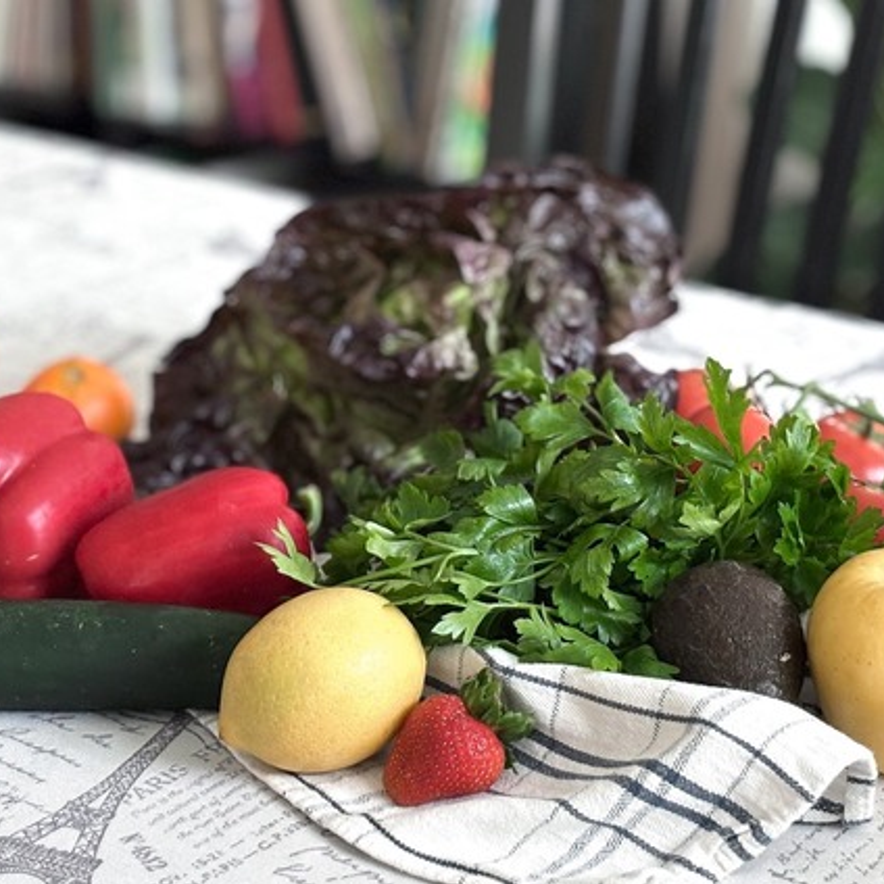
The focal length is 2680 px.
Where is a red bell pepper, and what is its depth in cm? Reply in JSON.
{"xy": [7, 503], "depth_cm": 100.2}
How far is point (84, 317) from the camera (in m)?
1.380
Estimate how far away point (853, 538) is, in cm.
94.7
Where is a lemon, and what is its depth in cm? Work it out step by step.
Location: (322, 680)
Endpoints: (222, 739), (411, 626)
Size in pixels = √((411 - 222)² + (739 - 626)²) = 220 px
Real size ≈ 7.6 cm
Distance from the camera = focal length · real size / size in pixels = 2680 · 7.6 / 220 = 92.6 cm
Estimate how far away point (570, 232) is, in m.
1.131
